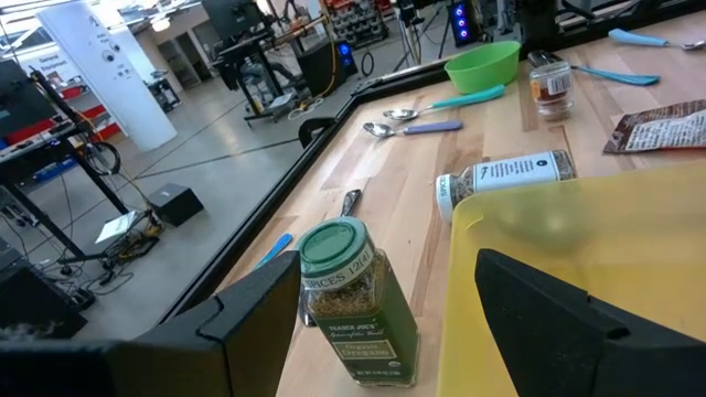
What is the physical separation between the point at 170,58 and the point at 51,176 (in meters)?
2.37

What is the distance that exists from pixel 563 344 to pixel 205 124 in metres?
6.02

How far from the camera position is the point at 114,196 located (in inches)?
122.38

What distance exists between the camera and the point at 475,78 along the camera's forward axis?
0.55 m

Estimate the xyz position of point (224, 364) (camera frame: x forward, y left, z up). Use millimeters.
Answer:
(61, 22, -28)

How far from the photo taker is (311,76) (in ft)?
15.12

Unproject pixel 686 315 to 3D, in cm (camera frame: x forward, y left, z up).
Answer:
(19.6, -18.3, -6.3)

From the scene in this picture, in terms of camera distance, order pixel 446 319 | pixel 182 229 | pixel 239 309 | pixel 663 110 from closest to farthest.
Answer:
pixel 239 309, pixel 446 319, pixel 663 110, pixel 182 229

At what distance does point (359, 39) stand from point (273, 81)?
1.46 m

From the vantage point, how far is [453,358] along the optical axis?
169 millimetres

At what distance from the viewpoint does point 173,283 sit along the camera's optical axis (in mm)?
2279

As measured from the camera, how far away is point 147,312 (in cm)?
211.5

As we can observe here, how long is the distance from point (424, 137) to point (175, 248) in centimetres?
265.9

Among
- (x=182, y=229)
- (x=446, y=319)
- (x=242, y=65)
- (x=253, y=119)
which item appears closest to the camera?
(x=446, y=319)

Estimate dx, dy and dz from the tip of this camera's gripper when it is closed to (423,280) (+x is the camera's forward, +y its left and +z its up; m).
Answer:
(0.180, -0.044, -0.045)

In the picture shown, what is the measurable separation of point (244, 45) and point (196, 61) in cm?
208.6

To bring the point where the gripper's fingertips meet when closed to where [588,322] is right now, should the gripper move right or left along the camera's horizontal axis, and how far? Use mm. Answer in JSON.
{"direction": "right", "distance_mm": 31}

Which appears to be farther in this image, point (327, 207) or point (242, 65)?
point (242, 65)

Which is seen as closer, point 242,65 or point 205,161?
point 205,161

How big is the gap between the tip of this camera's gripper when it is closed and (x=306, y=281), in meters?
0.10

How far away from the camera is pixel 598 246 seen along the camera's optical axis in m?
0.24

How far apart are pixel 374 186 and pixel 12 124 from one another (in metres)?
3.30

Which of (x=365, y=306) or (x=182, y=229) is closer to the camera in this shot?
(x=365, y=306)

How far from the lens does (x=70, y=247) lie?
282.8 cm

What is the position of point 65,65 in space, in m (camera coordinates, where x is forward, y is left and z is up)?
(4.605, 3.787, 1.779)

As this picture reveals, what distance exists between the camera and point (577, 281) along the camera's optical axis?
0.24 meters

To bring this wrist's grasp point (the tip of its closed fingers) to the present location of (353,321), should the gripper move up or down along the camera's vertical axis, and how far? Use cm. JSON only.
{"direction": "down", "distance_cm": 4.7}
